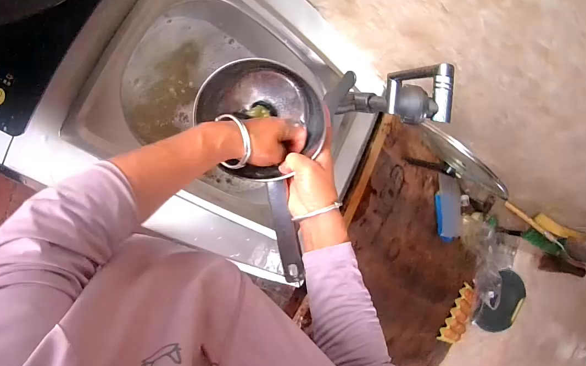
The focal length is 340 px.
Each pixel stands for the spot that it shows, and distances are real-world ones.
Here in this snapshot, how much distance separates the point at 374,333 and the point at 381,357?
32 millimetres

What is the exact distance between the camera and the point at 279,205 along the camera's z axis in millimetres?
407

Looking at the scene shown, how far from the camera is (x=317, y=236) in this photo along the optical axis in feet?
1.214

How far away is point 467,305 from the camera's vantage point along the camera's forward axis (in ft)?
4.796

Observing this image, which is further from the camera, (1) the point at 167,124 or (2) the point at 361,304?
(1) the point at 167,124

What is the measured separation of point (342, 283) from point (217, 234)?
299mm

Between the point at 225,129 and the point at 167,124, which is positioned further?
the point at 167,124

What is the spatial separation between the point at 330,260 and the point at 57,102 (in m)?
0.406

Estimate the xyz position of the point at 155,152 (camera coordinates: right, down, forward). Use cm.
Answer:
(-11.5, -2.6, 26.8)

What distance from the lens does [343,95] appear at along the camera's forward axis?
577 millimetres

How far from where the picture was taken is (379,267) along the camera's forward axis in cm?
90.4

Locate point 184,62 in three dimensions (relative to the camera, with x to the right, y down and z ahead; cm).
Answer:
(-19.4, -22.1, 56.6)

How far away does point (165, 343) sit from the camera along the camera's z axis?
180 millimetres

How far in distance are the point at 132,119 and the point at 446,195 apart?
0.871 m

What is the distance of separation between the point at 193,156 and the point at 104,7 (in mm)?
290

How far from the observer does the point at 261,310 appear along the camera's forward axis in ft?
1.008

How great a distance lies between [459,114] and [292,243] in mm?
572

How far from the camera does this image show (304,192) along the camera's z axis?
373 millimetres

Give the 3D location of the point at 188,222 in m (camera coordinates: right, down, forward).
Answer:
(-0.173, 0.067, 0.542)

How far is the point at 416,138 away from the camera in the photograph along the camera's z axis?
90.8cm
